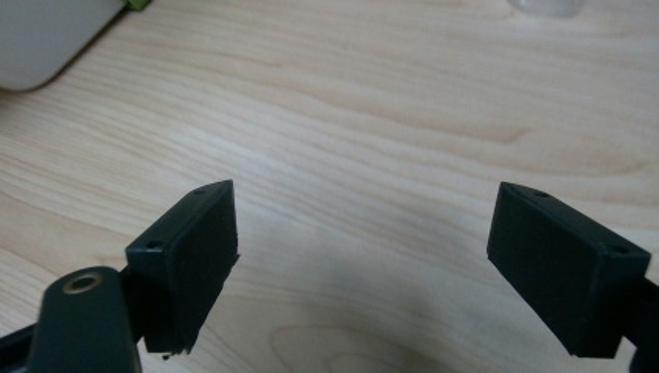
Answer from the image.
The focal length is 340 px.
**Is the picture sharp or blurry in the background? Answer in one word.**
Blurry

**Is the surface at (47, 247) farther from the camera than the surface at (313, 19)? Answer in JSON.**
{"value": false}

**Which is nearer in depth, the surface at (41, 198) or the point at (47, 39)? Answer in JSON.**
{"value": "surface at (41, 198)"}

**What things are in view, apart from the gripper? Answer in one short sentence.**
There is a pale wood-grain surface with a grey, round-cornered object, a bit of something green and the base of something clear at the top edge.

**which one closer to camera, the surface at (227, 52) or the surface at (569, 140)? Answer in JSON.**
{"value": "surface at (569, 140)"}

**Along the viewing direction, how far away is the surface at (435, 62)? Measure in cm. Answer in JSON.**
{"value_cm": 19.1}

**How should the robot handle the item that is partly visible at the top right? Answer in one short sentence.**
Move the camera to see all of it first, then grip it gently in case it is fragile.

